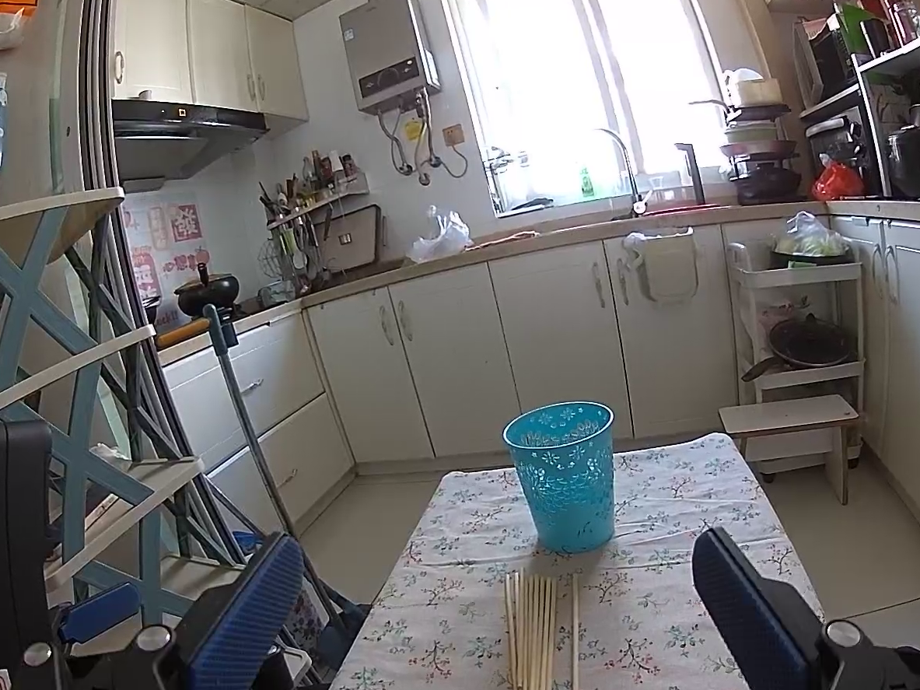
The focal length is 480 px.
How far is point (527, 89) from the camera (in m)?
1.742
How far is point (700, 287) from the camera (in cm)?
135.1
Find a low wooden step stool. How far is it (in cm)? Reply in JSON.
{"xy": [833, 414], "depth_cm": 102.5}
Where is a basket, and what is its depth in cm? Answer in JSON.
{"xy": [552, 471], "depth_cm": 53.3}
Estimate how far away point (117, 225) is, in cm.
52.3
